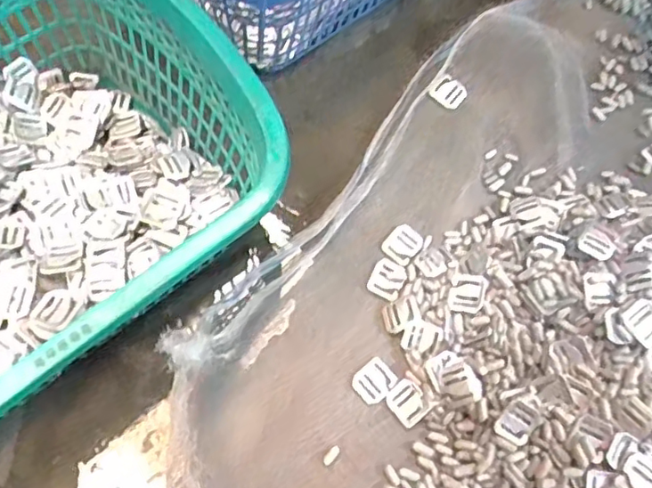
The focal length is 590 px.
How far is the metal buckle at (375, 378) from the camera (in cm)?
51.9
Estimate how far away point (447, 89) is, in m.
0.63
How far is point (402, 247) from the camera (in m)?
0.57
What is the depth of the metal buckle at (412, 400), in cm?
51.1
